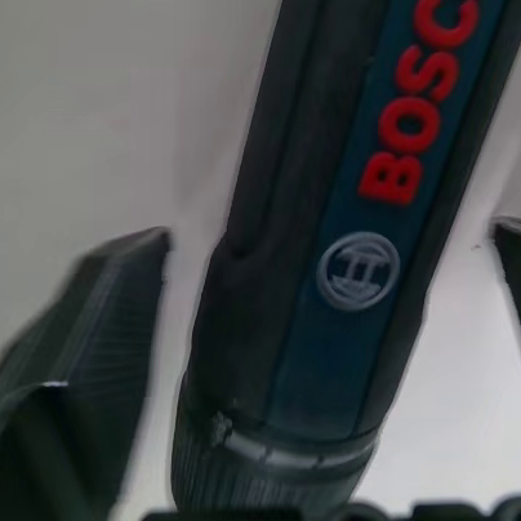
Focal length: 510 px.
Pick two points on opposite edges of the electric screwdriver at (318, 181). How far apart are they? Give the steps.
Real span ≈ 3.4 cm
Opposite edges: (244, 153), (448, 231)
Span in pixels = √((448 - 244)² + (231 - 153)²) = 218 px
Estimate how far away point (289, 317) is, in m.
0.077
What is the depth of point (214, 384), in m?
0.084
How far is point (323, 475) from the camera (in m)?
0.085
